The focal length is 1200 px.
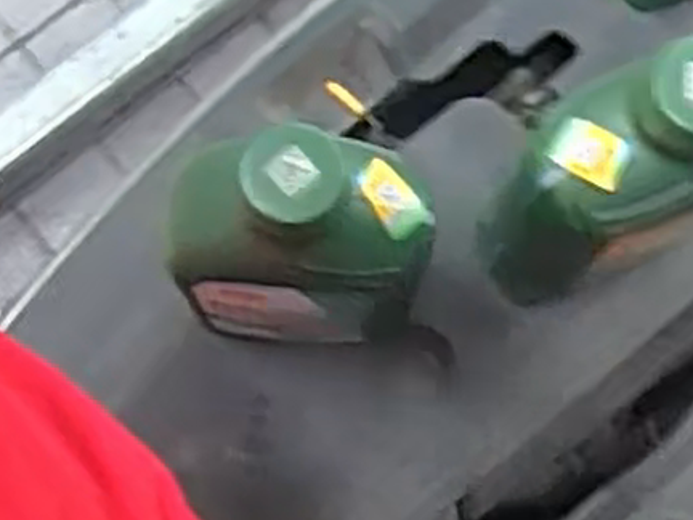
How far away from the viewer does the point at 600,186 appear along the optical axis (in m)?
0.481

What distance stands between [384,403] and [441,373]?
0.116 feet

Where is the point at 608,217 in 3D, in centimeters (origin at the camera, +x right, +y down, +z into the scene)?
(10.6, -1.7, 49.1)

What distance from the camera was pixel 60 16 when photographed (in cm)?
178.6

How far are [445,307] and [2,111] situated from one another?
1.228 metres

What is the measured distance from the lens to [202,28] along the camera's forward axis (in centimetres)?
168.1

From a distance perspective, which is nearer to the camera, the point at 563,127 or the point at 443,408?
the point at 563,127

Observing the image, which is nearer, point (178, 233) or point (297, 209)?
point (297, 209)

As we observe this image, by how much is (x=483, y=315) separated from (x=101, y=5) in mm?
1284

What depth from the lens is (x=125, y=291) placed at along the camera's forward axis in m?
0.649

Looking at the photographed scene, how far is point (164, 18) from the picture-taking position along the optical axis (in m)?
1.721

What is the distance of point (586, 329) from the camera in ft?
2.135

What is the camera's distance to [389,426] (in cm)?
63.4

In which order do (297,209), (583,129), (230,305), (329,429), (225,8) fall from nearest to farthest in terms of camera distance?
(297,209) → (583,129) → (230,305) → (329,429) → (225,8)

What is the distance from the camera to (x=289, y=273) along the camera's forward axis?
1.564 feet

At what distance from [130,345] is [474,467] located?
7.58 inches

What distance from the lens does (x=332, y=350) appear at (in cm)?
64.0

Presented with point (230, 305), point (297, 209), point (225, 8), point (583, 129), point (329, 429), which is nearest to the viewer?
point (297, 209)

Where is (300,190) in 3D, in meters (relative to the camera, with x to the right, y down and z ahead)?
(-0.017, -0.025, 0.434)

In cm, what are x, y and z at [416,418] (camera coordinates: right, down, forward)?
(3.7, 8.3, 63.8)

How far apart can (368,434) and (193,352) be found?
0.102m

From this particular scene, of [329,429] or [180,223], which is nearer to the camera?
[180,223]

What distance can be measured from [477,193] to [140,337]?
0.640 ft
